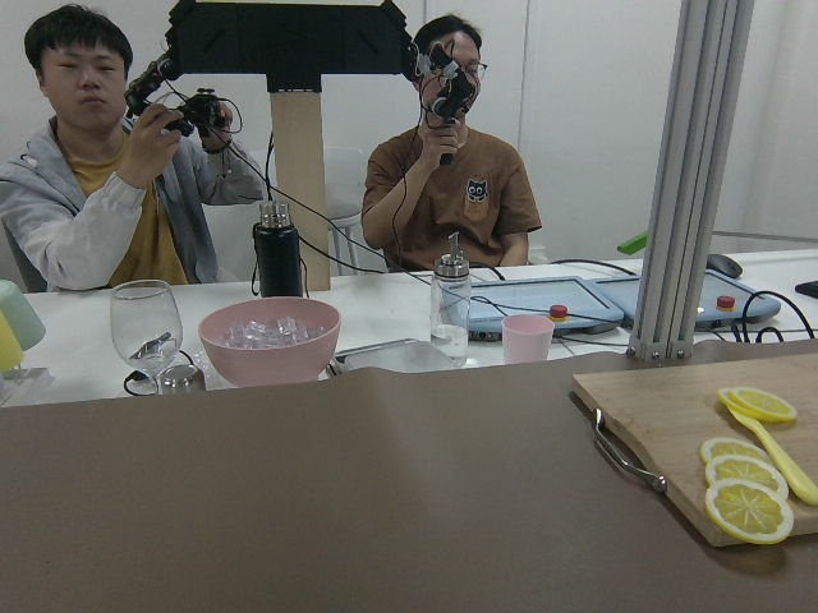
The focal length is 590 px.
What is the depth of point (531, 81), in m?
2.468
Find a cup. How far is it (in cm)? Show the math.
Pixel: (527, 332)
Edges: (502, 339), (551, 339)
Size in pixels = 551 - 502 = 49 px
Real size: about 6.8 cm
Distance from the camera = focal length * real size / size in pixels = 590 * 6.8 / 49 = 81.9 cm
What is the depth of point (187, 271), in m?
1.474
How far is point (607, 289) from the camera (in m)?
1.166
